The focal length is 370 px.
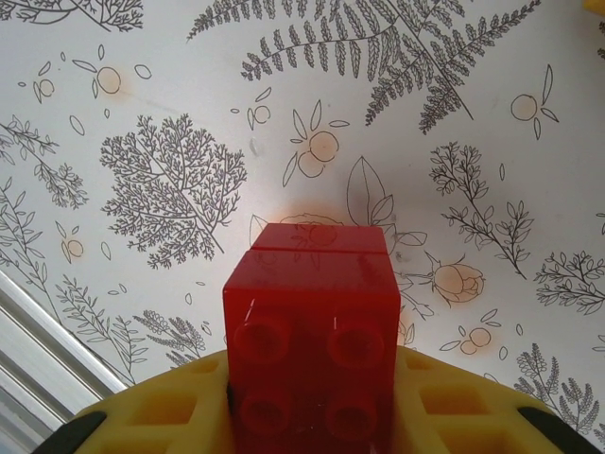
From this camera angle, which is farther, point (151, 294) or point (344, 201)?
point (151, 294)

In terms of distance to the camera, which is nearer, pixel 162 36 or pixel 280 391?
pixel 280 391

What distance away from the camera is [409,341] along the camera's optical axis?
0.151 meters

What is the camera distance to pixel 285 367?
0.075 metres

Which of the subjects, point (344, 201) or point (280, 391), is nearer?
point (280, 391)

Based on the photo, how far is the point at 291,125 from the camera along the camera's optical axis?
130 millimetres

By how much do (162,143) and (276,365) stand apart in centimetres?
9.9

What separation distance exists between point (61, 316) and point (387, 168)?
0.524 feet

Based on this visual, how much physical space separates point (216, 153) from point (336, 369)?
9.3 cm

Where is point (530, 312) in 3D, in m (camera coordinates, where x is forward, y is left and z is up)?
(0.141, -0.087, -0.033)

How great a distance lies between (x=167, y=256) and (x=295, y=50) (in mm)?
94

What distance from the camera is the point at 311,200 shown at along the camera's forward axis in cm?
13.8

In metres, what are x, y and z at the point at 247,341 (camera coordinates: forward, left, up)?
(0.072, 0.011, -0.023)

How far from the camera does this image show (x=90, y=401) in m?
0.185

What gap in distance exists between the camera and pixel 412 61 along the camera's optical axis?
11.9 centimetres

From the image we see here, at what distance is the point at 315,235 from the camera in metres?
0.101

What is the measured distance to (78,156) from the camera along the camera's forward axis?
5.66 inches
